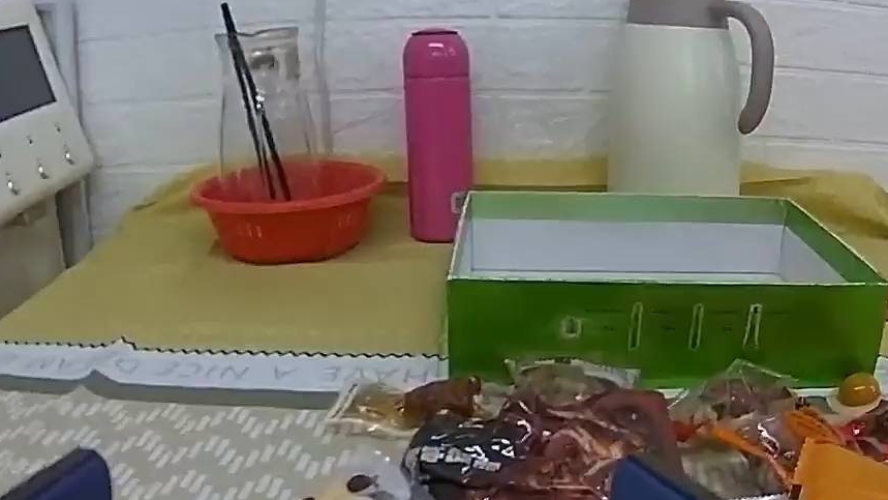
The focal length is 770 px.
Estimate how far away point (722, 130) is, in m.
0.634
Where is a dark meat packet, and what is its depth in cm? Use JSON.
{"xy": [551, 452], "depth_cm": 33.6}
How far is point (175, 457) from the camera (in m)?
0.404
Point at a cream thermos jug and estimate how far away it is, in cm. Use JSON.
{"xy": [679, 91], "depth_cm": 63.2}
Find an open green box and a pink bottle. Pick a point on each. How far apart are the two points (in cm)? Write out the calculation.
Open green box: pixel (666, 313), depth ≈ 42.5 cm
Pink bottle: pixel (436, 130), depth ≈ 71.2 cm
Gap in the image plane ≈ 18.9 cm
Depth gap = 71.2 − 42.5 = 28.7 cm
Straight-line distance = √(gap in the image plane² + depth gap²) = √(18.9² + 28.7²) = 34.4 cm
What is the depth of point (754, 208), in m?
0.591
